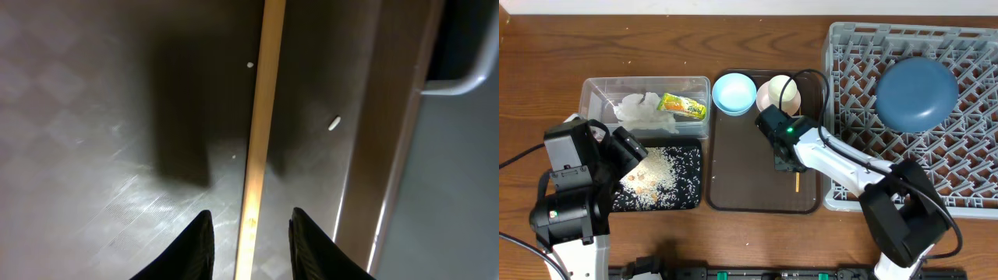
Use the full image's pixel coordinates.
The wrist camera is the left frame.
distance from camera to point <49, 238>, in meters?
~0.107 meters
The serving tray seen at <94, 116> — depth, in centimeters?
~9.6 centimeters
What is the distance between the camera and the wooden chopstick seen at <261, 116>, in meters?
~0.104 meters
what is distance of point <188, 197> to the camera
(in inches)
~4.4 inches
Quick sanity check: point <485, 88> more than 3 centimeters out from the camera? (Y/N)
Y
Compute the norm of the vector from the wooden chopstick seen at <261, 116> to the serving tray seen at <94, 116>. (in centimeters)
~6.5 centimeters
